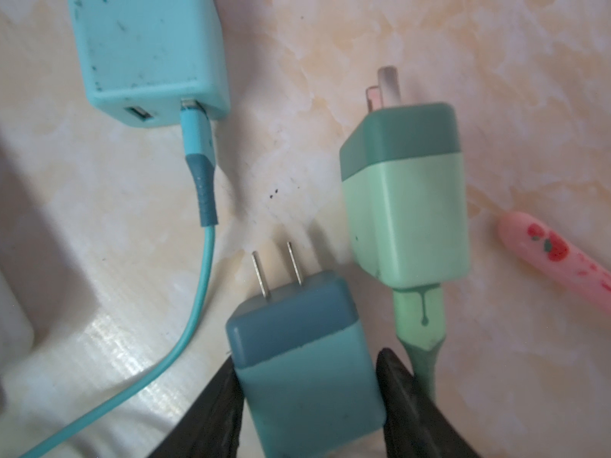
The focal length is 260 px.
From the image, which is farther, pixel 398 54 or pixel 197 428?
pixel 398 54

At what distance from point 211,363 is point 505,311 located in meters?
0.13

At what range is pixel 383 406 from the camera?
8.3 cm

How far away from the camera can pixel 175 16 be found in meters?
0.07

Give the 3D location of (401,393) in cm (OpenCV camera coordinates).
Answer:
(2.9, 4.6, 7.9)

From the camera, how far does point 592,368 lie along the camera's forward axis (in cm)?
11.6

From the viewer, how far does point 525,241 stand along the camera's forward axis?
0.10m

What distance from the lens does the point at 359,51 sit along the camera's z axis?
10.6 cm

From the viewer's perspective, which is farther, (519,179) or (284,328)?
(519,179)

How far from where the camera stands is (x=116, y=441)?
101 millimetres

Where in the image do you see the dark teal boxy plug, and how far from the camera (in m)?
(302, 357), 0.080 m

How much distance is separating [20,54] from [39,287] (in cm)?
8.2

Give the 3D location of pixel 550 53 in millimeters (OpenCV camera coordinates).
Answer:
(112, -75, 112)

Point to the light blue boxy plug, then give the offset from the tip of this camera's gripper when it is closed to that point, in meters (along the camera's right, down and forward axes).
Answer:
[152,59], offset (-0.048, -0.095, -0.021)

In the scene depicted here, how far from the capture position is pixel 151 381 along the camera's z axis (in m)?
0.10

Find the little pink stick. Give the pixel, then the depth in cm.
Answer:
(589, 278), 9.9 cm

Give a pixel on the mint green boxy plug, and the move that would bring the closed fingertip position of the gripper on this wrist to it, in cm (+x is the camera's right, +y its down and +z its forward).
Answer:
(405, 214), offset (2.4, -5.1, -2.9)

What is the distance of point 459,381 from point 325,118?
4.70 inches

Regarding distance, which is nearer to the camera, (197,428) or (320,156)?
(197,428)

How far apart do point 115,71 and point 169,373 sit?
0.10 m

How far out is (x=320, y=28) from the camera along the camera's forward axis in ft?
0.34
